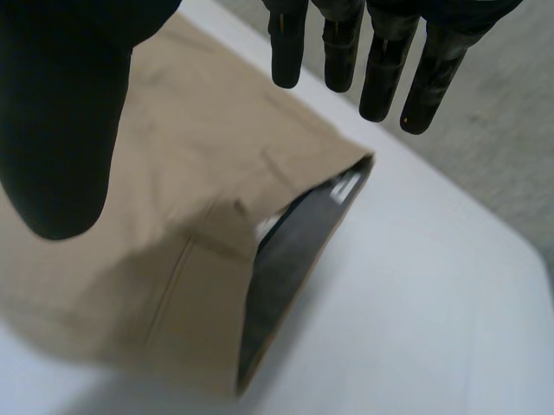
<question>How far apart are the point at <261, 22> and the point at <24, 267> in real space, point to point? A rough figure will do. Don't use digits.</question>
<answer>Sixty-six centimetres</answer>
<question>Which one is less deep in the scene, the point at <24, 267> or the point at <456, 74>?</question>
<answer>The point at <24, 267></answer>
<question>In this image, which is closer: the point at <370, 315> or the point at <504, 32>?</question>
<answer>The point at <370, 315></answer>
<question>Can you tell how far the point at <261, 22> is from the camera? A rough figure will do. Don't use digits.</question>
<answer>Sixty-nine centimetres</answer>
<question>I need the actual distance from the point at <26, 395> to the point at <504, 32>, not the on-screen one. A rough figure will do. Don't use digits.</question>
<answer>Sixty-seven centimetres</answer>
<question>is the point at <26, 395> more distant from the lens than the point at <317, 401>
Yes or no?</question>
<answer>No</answer>
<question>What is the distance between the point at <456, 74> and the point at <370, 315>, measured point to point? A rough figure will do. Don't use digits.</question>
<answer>Forty-seven centimetres</answer>
